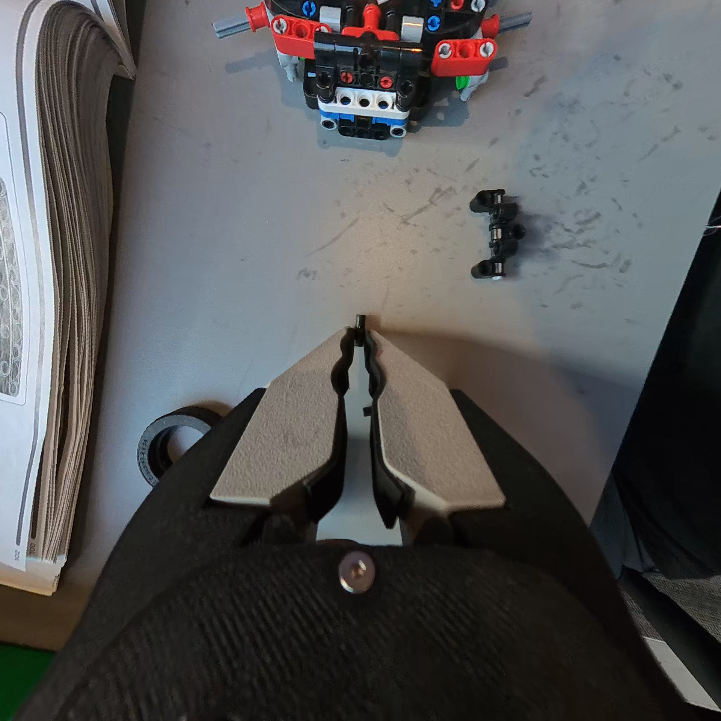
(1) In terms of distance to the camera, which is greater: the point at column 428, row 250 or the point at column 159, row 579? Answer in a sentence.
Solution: The point at column 428, row 250 is further.
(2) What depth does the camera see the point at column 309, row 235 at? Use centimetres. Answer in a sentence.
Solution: It's 15.0 cm away.
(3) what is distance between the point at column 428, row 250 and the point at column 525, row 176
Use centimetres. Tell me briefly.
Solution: 5.9 cm or so.
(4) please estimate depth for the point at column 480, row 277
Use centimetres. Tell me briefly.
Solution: Around 15.0 cm.
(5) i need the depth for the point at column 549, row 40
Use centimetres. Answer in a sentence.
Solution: The depth is 14.2 cm.
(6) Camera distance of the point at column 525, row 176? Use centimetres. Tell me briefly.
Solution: About 14.8 cm from the camera.
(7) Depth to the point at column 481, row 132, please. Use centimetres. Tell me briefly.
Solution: Somewhere near 14.6 cm.
